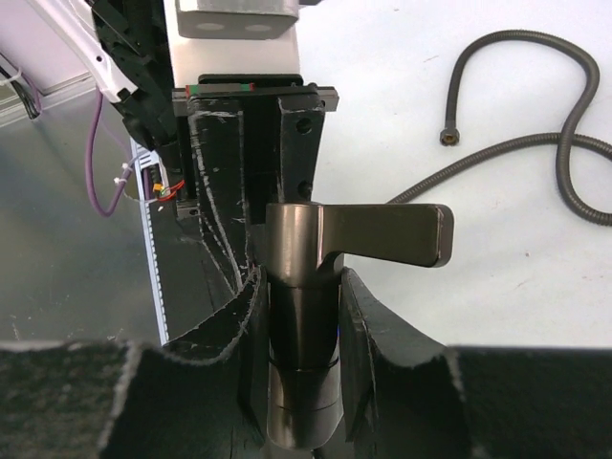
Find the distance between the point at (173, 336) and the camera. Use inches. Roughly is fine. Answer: Depth: 17 in.
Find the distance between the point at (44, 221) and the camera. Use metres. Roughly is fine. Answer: About 0.54 m.
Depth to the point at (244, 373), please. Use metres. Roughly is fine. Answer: 0.08 m, roughly.
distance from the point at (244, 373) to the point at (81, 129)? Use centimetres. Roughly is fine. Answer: Just about 69 cm.
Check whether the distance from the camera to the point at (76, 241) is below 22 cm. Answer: nope
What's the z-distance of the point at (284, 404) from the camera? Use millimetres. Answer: 133 mm, roughly.
